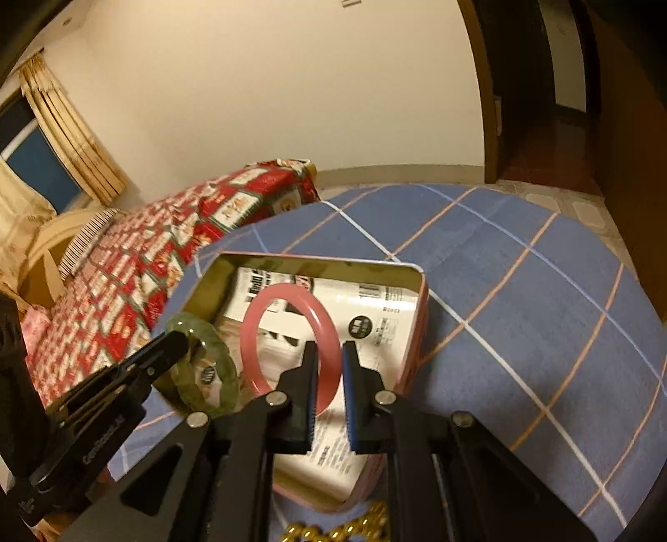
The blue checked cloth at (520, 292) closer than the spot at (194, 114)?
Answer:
Yes
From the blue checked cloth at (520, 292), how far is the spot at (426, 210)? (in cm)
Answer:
12.2cm
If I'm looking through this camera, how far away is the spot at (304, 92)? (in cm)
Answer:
103.0cm
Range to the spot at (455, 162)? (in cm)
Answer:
107.4cm
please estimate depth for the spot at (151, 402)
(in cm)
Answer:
21.2cm
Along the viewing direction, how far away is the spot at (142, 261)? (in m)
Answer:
0.436m
